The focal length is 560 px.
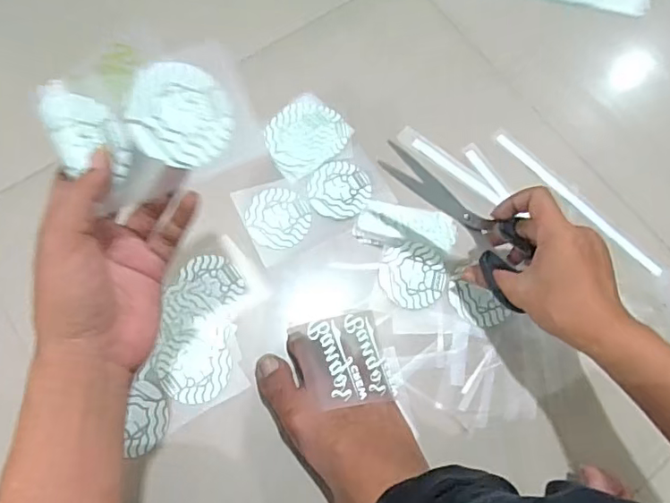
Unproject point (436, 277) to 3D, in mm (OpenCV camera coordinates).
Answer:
(104, 26, 582)

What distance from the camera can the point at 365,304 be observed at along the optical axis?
567 millimetres

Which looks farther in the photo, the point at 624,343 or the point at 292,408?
the point at 292,408

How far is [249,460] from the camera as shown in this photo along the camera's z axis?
1.690 ft

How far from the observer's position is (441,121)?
645 millimetres

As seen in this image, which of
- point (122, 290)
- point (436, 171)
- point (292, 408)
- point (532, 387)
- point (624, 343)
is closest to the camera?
point (122, 290)

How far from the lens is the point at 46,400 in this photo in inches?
12.17

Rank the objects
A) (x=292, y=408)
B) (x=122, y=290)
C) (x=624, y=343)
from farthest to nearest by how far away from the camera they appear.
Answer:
(x=292, y=408) > (x=624, y=343) > (x=122, y=290)

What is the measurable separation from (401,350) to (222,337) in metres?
0.176

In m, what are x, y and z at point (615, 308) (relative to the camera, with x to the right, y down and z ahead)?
(0.224, 0.045, 0.462)

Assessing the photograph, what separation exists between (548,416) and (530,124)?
0.315 metres

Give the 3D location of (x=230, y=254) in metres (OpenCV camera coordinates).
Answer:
(-0.107, 0.003, 0.571)

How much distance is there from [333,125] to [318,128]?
1.6 centimetres

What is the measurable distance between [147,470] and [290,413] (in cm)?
14.0

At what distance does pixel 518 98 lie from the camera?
655mm

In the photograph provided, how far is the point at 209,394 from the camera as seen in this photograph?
52.7 cm

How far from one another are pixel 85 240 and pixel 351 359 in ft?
0.908

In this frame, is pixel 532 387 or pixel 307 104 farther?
pixel 307 104

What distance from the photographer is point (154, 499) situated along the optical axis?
491 mm

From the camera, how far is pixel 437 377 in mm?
553

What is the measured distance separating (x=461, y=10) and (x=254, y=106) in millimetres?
284

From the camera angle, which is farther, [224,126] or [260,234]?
[260,234]

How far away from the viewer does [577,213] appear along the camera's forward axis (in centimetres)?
61.6
